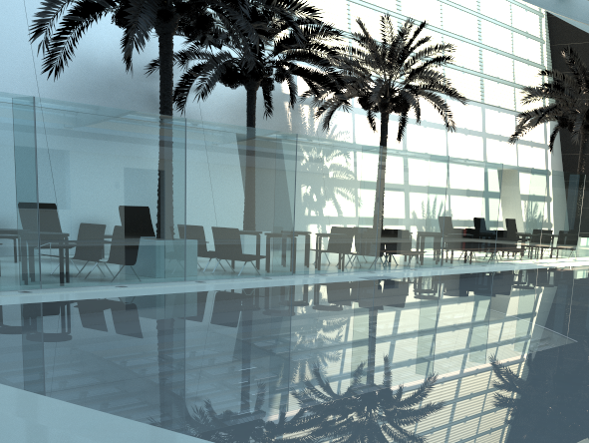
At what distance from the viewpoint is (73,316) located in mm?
10428

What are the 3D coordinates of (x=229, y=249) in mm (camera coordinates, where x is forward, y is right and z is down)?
(15864, -1156, 516)

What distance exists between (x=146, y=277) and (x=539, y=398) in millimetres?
8839

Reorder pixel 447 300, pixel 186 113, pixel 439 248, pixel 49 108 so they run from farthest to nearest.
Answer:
pixel 186 113
pixel 439 248
pixel 447 300
pixel 49 108

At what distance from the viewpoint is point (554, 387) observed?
7171 millimetres

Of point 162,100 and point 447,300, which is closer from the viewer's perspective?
point 447,300

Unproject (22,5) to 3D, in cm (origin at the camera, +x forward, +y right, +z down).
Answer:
(2092, -597, -458)

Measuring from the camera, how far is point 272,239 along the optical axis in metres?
16.7

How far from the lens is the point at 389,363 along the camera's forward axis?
804 cm

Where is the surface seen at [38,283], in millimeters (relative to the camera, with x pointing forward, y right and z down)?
(12836, -3705, 907)

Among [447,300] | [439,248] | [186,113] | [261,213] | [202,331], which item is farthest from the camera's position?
[186,113]

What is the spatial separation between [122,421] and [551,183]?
22537 mm

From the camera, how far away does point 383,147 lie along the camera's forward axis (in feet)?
63.6

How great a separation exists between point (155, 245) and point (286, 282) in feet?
8.65

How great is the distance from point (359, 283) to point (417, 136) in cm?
1733

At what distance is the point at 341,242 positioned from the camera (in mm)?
18407

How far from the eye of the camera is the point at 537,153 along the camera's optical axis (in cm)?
4101

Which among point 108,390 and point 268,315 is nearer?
point 108,390

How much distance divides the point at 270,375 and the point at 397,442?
218 cm

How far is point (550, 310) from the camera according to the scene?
13167 millimetres

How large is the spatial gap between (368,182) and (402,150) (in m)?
1.43

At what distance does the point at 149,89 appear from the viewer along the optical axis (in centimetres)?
2335

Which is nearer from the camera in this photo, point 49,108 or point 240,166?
point 49,108
